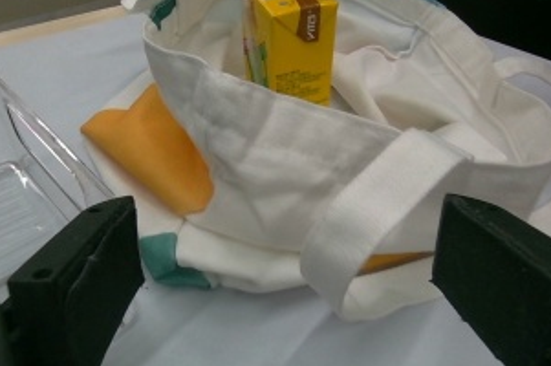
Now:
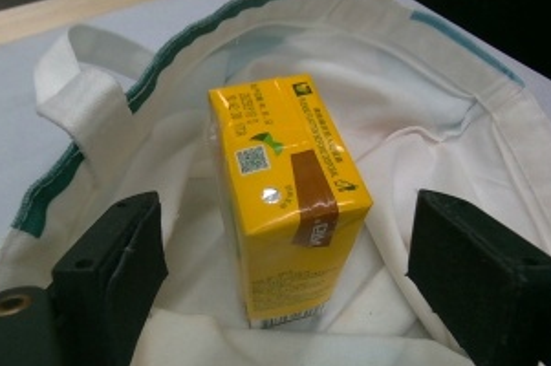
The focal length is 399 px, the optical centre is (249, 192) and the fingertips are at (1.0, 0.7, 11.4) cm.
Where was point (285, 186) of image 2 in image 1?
[290, 0]
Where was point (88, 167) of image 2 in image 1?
[177, 12]
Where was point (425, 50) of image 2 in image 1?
out of view
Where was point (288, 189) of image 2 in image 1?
[292, 1]
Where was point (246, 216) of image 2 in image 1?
[270, 10]
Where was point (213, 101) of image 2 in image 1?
out of view
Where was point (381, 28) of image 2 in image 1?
out of view
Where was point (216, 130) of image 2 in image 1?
out of view
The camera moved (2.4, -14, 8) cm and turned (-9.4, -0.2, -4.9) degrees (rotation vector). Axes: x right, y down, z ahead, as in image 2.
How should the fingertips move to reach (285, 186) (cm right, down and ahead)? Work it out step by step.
In image 1: (290, 0)
Lens distortion: small
Corrected for the turn = (290, 0) rotated by (9.4, 0.2, 4.9) degrees = (316, -83)
Disparity in y = -83 - 186 = -269 px
Pixels from centre = -83 - 192 = -275 px
Depth = (focal length · move down - pixels from centre · move ahead) / disparity = (399 · (-14) - (-275) · 8) / (-269) = (-5586 - (-2200)) / (-269) = -3386 / (-269) = 12.6 cm
Right of the camera = (x - centre x) · depth / focal length = (285 - 249) · 12.6 / 399 = 1.1 cm
Down from the camera = (y - centre y) · depth / focal length = (186 - 192) · 12.6 / 399 = -0.2 cm
From the fingertips = (right, down, depth) - fingertips = (1.1, -0.2, 12.6) - (1.0, 0.7, 11.4) = (0.1, -0.9, 1.2) cm
Would the fingertips close on that exact spot? maybe
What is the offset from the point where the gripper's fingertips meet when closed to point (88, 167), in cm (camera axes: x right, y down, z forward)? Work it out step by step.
In image 1: (177, 12)
Lens distortion: small
Corrected for the turn = (177, 12) rotated by (9.4, 0.2, 4.9) degrees = (192, -80)
Disparity in y = -80 - 167 = -247 px
Pixels from centre = -80 - 192 = -272 px
Depth = (focal length · move down - pixels from centre · move ahead) / disparity = (399 · (-14) - (-272) · 8) / (-247) = (-5586 - (-2176)) / (-247) = -3410 / (-247) = 13.8 cm
Right of the camera = (x - centre x) · depth / focal length = (88 - 249) · 13.8 / 399 = -5.6 cm
Down from the camera = (y - centre y) · depth / focal length = (167 - 192) · 13.8 / 399 = -0.9 cm
From the fingertips = (right, down, depth) - fingertips = (-5.6, -0.9, 13.8) - (1.0, 0.7, 11.4) = (-6.6, -1.6, 2.4) cm
Would the fingertips close on that exact spot? no
